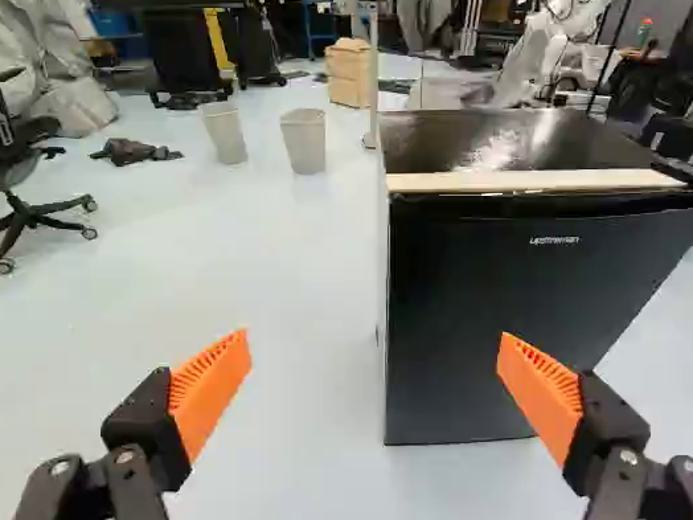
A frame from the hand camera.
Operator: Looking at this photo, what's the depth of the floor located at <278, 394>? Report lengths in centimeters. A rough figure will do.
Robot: 100 cm.
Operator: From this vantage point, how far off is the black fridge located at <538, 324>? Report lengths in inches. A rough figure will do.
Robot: 21 in.
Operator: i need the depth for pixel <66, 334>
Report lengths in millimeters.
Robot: 1302 mm.
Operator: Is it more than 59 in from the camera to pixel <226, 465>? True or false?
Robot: False.
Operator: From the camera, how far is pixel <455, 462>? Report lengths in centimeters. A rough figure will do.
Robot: 80 cm.
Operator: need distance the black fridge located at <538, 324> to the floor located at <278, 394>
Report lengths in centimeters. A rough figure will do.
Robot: 80 cm.
